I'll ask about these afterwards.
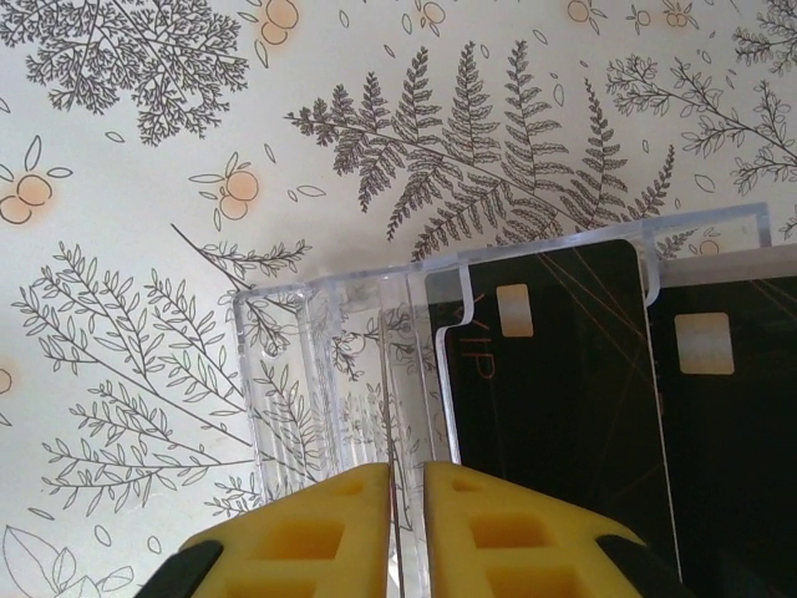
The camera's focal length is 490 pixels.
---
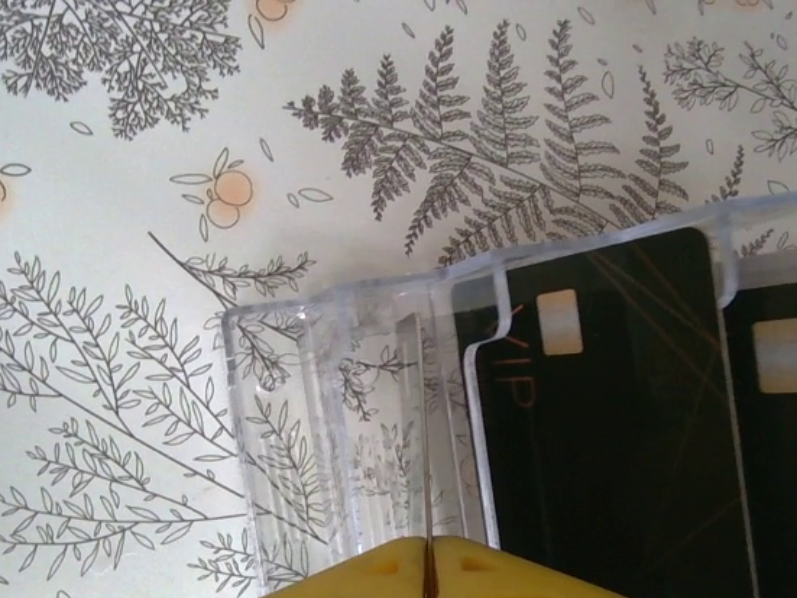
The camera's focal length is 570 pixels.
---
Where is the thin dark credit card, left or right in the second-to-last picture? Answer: right
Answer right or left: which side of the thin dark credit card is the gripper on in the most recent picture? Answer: left
